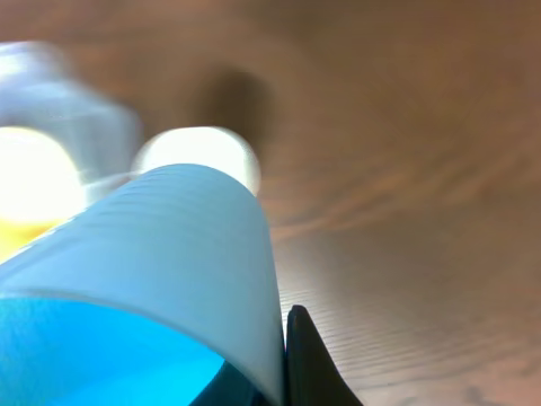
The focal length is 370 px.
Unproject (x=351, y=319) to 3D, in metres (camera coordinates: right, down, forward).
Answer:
(0.078, 0.113, 0.352)

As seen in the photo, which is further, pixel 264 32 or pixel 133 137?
pixel 133 137

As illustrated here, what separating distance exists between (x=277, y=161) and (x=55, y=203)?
0.209 meters

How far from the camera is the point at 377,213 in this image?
33.9 cm

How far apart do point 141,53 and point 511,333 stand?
0.437 meters

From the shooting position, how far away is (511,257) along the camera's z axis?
329 mm

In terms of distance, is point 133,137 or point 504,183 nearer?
point 504,183

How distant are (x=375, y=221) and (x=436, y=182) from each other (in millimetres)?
65

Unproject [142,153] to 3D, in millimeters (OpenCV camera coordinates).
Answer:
(-124, -48, 357)

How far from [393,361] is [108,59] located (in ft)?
1.316

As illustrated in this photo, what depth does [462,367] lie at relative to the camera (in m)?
0.345

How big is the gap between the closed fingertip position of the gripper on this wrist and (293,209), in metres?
0.254

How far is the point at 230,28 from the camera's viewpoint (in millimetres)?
335

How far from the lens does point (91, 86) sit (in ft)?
1.168

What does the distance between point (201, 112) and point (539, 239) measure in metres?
0.332

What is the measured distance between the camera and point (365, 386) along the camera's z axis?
1.173 ft

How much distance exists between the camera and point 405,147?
329mm

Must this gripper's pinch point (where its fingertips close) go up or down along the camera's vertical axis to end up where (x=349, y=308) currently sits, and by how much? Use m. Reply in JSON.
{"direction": "down", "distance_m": 0.067}

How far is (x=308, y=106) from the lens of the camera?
0.335m

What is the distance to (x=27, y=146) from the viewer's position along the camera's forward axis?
35.1 centimetres

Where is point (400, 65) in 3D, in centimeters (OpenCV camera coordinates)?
(11.6, -12.2, 32.2)

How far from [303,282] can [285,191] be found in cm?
9.0

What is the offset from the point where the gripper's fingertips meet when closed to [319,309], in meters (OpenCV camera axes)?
(0.046, 0.069, 0.260)

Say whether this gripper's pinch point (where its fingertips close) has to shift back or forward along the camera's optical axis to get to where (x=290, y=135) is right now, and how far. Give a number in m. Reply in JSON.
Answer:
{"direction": "forward", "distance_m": 0.245}
